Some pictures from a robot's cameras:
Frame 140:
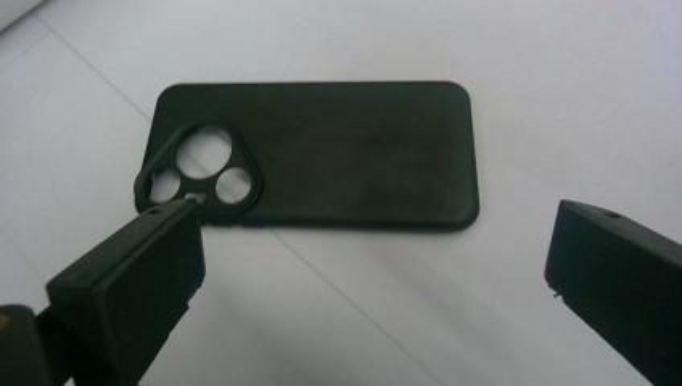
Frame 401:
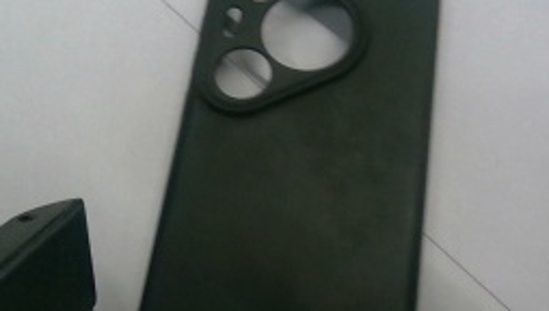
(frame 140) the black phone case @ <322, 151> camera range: 0.170 meters
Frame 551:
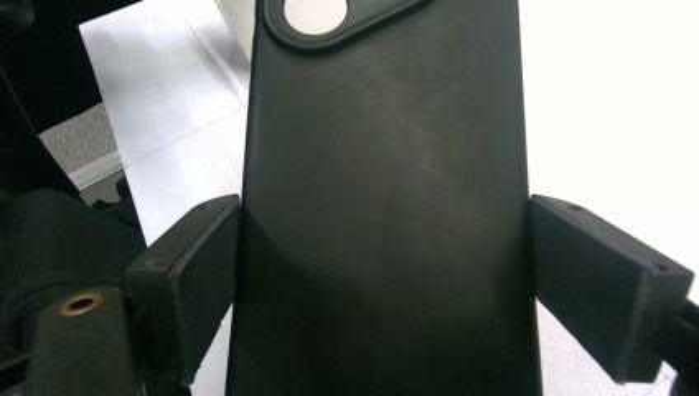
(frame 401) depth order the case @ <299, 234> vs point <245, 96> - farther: Point <245, 96>
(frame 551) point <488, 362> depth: 0.078 meters
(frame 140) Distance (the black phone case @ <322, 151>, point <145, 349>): 0.118 meters
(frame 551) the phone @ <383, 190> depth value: 0.082 meters
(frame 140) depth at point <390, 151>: 0.168 meters
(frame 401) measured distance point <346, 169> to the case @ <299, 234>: 0.024 meters
